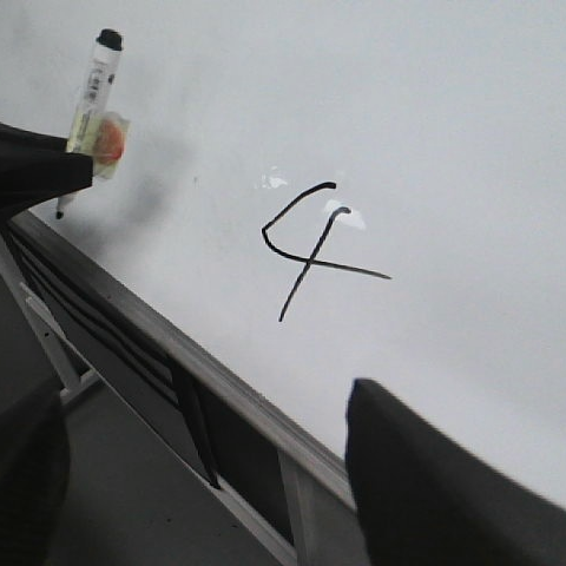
What is the bare whiteboard located at (435, 109)'s position relative to the fingertips, in the tool frame?
Answer:
right 4.6 inches, up 1.8 inches, forward 7.9 inches
to point at the marker located at (105, 56) how must the gripper move in left right and up down
Answer:
left 2.2 inches, up 2.7 inches
Tell me how much farther the gripper must advance to line up with the marker located at (105, 56).
Answer:
around 10.4 inches
